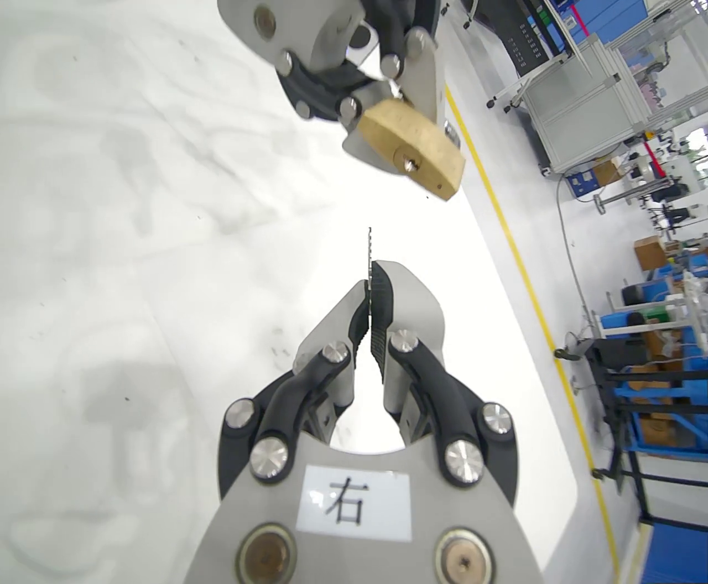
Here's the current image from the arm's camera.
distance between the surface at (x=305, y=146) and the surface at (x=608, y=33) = 6.62 metres.
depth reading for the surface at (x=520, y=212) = 2.09 metres.
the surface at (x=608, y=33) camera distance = 3.74 metres.
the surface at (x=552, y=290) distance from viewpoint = 2.05 metres.
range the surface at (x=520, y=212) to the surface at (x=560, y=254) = 0.61 metres.
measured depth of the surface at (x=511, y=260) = 1.84 metres.
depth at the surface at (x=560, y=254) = 2.29 metres.
